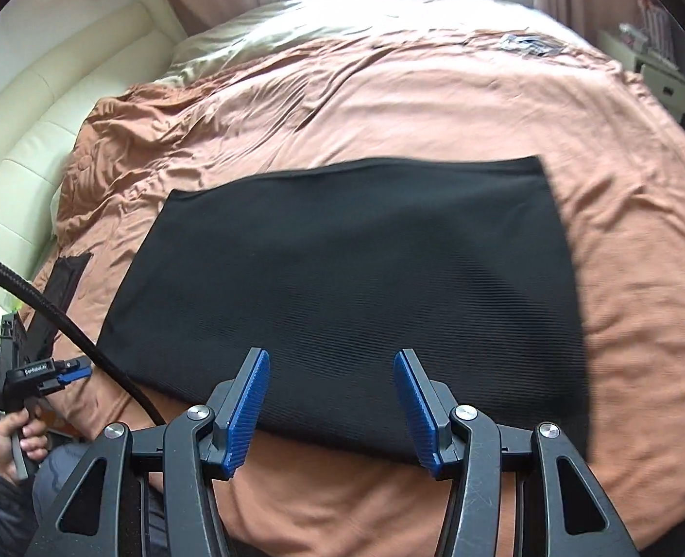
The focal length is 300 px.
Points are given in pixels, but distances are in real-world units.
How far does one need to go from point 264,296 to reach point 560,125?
0.465 meters

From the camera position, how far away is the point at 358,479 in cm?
22.0

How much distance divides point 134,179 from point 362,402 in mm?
784

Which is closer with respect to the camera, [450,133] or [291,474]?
[291,474]

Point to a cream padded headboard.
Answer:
[19, 147]

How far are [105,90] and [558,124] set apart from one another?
5.671ft

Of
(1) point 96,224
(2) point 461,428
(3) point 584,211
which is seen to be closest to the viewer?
(2) point 461,428

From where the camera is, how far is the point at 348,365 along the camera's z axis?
0.853 feet

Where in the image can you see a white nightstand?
(661, 74)

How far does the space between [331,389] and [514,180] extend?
290mm

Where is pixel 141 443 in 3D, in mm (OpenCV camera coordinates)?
(-57, 48, 63)

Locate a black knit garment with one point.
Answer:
[350, 292]

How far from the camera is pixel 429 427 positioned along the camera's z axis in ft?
0.244

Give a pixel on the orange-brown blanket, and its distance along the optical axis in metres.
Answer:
(433,98), 0.396 metres

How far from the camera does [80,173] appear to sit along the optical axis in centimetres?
60.3

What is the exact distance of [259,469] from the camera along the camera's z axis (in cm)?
23.8

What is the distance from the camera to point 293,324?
298mm

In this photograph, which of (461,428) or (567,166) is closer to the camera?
(461,428)

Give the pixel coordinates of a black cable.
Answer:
[43,307]

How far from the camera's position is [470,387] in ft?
0.734

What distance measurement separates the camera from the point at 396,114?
0.400m

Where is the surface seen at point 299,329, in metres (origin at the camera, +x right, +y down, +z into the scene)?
(-0.041, 0.050, 0.293)
